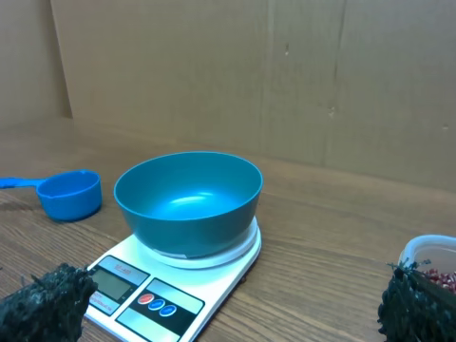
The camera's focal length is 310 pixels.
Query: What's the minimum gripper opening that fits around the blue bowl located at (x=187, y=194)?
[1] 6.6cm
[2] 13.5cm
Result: [2] 13.5cm
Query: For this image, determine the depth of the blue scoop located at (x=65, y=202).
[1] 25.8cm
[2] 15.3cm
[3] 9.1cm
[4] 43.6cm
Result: [4] 43.6cm
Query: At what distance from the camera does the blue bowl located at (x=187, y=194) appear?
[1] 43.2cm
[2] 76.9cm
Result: [1] 43.2cm
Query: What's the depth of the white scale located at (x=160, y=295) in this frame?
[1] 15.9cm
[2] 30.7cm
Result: [2] 30.7cm
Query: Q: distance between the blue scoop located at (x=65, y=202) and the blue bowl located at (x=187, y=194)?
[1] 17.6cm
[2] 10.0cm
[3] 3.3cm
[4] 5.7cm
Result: [1] 17.6cm
